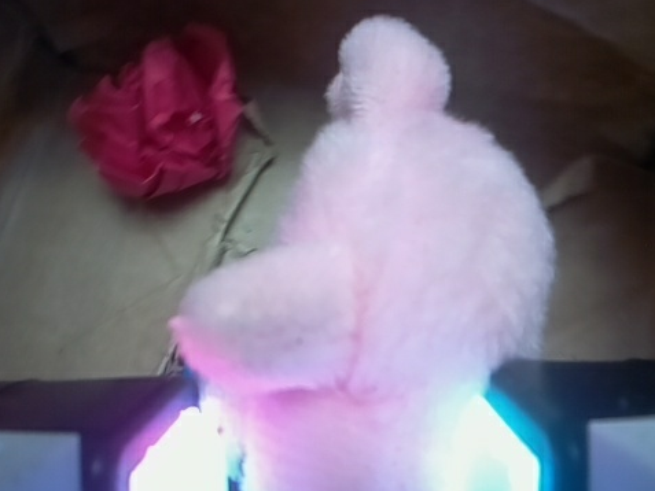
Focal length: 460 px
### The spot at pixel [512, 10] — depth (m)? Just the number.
0.149

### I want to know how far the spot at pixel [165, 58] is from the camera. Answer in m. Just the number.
0.142

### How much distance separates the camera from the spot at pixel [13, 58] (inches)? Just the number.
6.3

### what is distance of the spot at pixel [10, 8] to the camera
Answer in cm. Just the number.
14.8

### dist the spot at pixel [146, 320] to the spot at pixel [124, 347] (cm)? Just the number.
1.2

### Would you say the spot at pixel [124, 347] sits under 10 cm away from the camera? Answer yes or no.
no

